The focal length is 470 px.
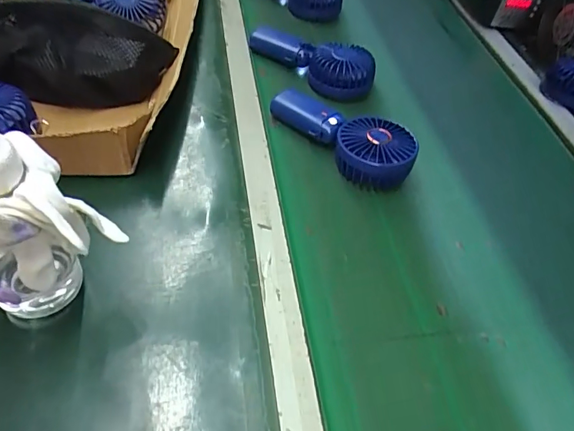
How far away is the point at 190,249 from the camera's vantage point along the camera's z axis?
41.8 cm

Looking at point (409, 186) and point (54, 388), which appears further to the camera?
point (409, 186)

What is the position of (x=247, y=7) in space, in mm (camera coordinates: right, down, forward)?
(-68, -359, 811)

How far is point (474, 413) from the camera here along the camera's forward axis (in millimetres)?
374

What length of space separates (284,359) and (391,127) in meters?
0.29

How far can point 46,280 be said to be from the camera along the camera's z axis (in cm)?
31.5

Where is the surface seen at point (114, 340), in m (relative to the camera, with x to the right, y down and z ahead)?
(-0.132, 0.095, 0.360)

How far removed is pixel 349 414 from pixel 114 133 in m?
0.31

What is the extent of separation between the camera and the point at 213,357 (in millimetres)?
355

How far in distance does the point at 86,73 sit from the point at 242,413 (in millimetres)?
368

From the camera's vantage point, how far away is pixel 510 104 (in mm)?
807

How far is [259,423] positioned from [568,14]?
30.02 inches

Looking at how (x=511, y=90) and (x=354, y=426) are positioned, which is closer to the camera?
(x=354, y=426)

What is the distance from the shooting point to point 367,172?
0.50 meters

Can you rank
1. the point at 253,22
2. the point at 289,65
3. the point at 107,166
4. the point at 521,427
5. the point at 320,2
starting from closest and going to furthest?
the point at 521,427
the point at 107,166
the point at 289,65
the point at 320,2
the point at 253,22

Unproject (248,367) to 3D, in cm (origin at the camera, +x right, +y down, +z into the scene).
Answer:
(-2.9, 11.5, 35.5)

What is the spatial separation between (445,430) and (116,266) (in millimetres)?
296

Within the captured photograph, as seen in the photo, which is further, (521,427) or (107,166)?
(107,166)

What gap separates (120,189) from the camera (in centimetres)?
46.9

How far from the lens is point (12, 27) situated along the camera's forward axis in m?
0.45

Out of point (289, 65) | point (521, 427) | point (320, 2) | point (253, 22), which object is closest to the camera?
point (521, 427)

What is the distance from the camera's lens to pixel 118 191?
466mm

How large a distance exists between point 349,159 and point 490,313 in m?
0.20
